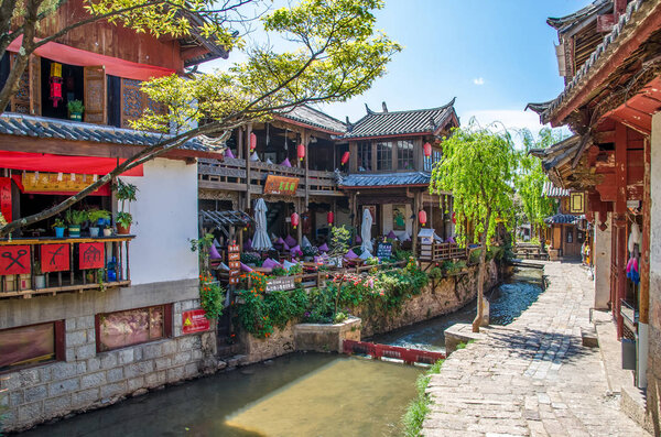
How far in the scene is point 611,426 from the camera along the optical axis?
5.52m

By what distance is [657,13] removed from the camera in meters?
2.98

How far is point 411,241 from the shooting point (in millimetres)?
21031

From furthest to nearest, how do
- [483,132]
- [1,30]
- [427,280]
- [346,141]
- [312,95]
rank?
[346,141]
[427,280]
[483,132]
[312,95]
[1,30]

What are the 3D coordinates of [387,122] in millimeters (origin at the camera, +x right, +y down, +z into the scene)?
(2720, -4595, 22156)

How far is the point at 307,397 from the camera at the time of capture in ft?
33.2

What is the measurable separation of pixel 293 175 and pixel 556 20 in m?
11.7

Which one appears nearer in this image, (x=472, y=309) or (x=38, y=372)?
(x=38, y=372)

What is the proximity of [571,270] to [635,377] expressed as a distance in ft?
71.7

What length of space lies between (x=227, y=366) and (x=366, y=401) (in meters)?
3.81

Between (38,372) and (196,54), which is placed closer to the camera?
(38,372)

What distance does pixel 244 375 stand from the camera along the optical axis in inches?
448

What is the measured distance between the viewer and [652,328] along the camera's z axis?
4.98 m

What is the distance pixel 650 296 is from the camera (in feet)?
16.6

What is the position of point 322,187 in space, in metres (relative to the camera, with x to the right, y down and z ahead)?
(-0.37, -1.38, 20.70)

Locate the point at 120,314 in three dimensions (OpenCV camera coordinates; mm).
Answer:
(-4530, 2069, 9977)

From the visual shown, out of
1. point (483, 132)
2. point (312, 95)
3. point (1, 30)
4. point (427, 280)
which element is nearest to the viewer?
point (1, 30)

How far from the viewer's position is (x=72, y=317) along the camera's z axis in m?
9.05

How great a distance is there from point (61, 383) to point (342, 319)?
23.7ft

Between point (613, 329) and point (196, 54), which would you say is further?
point (196, 54)

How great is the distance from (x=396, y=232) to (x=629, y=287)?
13203 mm

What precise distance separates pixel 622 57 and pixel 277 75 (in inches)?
180

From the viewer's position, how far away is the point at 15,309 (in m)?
8.36
